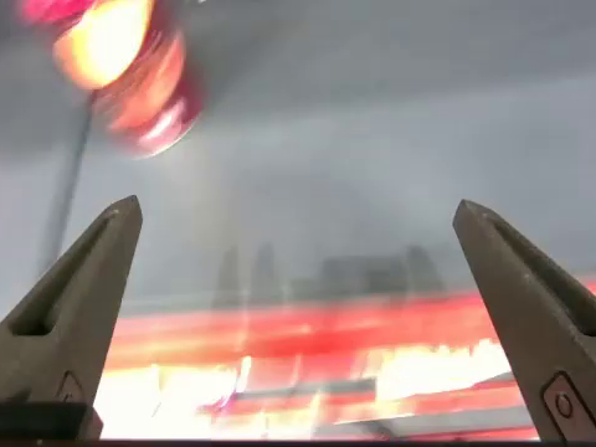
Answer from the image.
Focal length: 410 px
Checking: how far is the spot at pixel column 56, row 283 from my camera right now (cm)? Just the number. -> 8.3
Checking: how far is the spot at pixel column 181, row 316 from my camera right now (cm)? Just the number. -> 20.6
Checking: how far is the spot at pixel column 302, row 203 from my camera right now (cm)? Just the number. -> 23.2
Checking: how far is the spot at pixel column 234, row 128 from my camera right now (cm)? Just the number. -> 26.5
